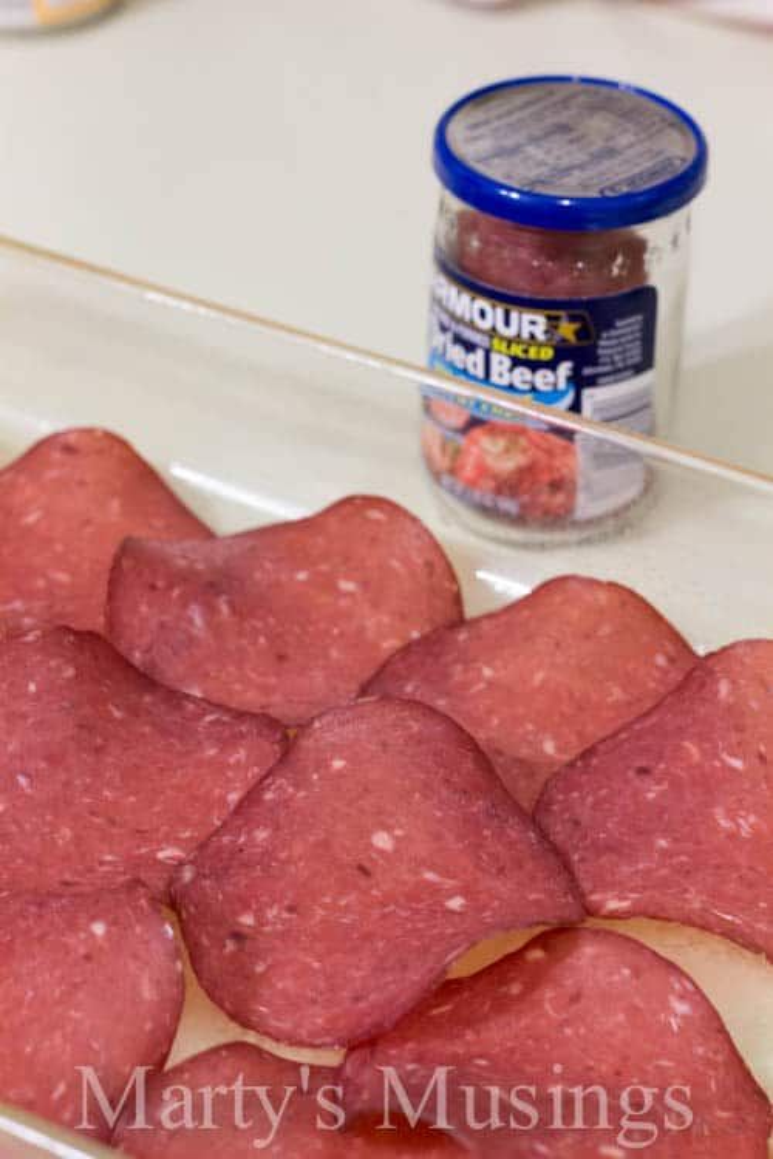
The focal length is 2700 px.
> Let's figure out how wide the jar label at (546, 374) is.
5.6cm
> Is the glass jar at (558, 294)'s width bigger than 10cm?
Nope
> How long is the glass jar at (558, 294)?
11.0cm
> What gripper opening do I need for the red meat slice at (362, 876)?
7.6cm
